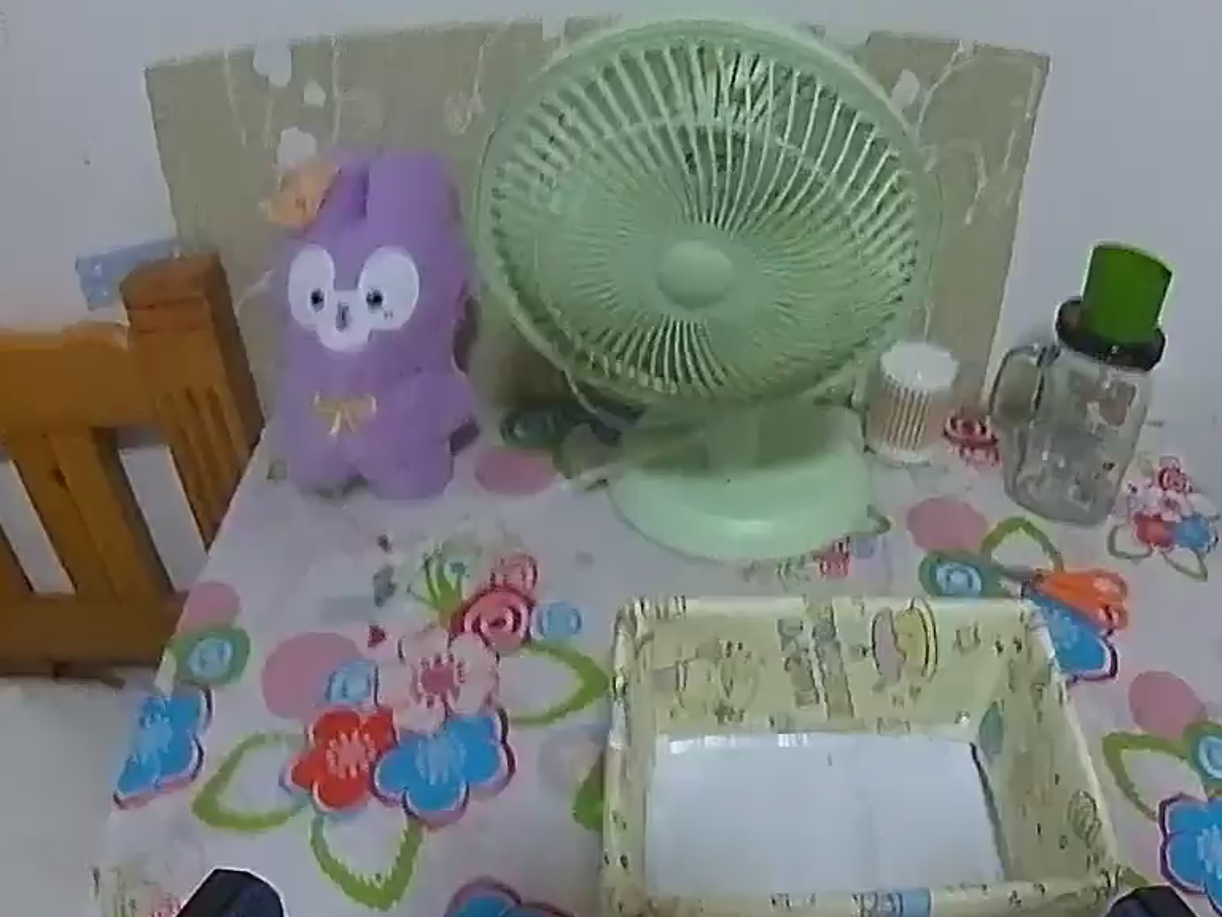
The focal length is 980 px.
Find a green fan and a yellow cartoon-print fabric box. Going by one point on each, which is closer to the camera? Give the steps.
Green fan: pixel (704, 222), depth ≈ 40.7 cm
Yellow cartoon-print fabric box: pixel (694, 667), depth ≈ 46.4 cm
Compare the depths: 40.7 < 46.4
Closer: green fan
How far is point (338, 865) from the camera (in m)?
0.449
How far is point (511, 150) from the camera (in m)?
0.413
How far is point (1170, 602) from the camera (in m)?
0.594
